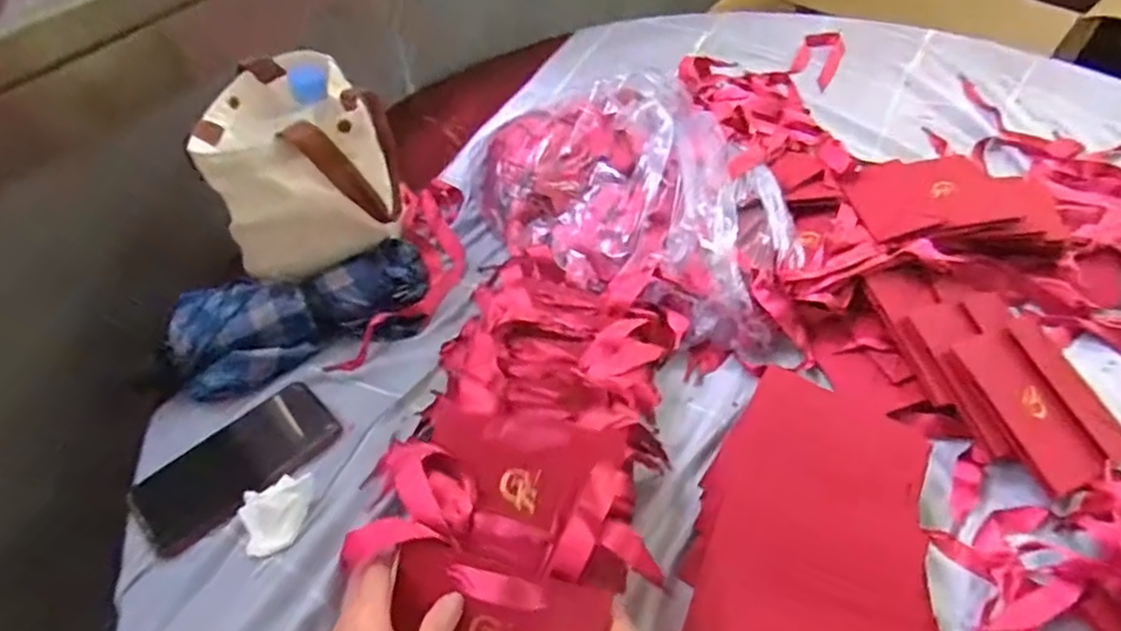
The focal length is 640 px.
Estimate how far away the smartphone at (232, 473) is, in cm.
55.2
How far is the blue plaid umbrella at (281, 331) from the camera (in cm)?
62.1
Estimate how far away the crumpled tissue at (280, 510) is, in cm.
51.0
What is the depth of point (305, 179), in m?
0.55
